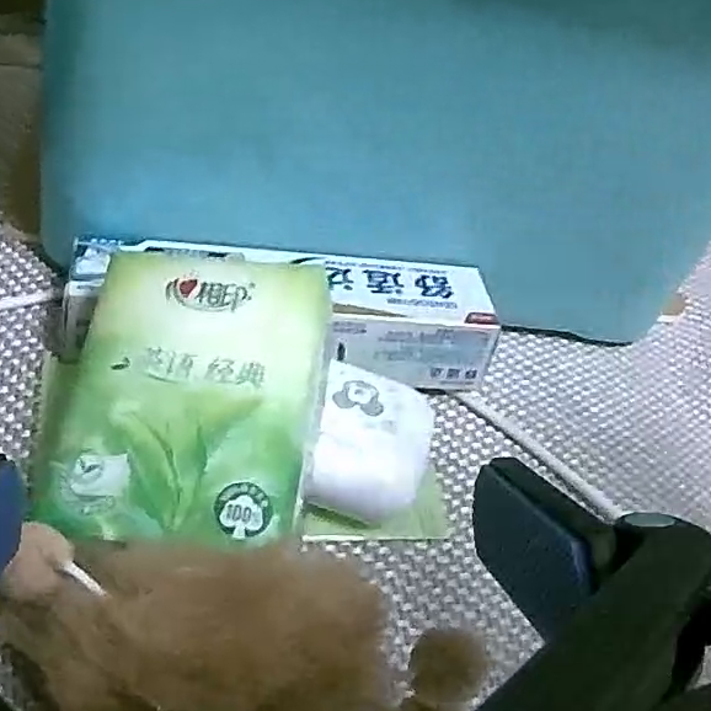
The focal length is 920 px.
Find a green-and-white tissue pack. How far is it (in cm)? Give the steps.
Pixel: (186, 425)
Opposite edges: (68, 392), (319, 411)
Size in the image = √((319 - 68)² + (411 - 392)²) = 252 px
True size ≈ 5.5 cm
Depth = focal length × true size / size in the image = 920 × 5.5 / 252 = 20.1 cm
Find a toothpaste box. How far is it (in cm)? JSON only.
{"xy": [418, 325], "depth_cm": 25.1}
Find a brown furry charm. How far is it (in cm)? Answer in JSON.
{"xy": [124, 630], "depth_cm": 14.5}
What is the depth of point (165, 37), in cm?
22.3
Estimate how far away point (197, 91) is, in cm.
23.4
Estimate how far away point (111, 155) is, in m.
0.248
